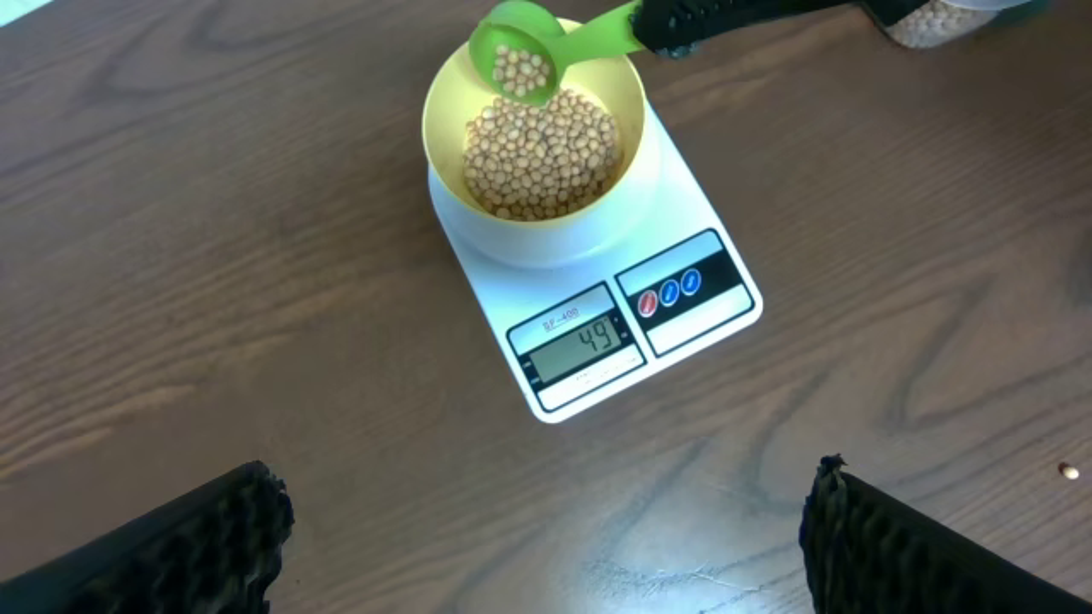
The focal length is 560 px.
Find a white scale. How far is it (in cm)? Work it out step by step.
Pixel: (598, 321)
Edge pixels: (488, 320), (711, 208)
Apparent span = √((711 − 488)² + (320 − 208)²) = 250 px
Actual span ≈ 14.9 cm
Depth = focal length × actual span / apparent span = 560 × 14.9 / 250 = 33.4 cm
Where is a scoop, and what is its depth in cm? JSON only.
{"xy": [582, 45], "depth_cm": 22.9}
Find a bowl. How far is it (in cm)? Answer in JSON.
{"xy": [548, 244], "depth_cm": 30.9}
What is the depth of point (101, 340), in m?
0.374
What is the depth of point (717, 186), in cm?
35.9
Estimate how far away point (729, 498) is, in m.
0.320
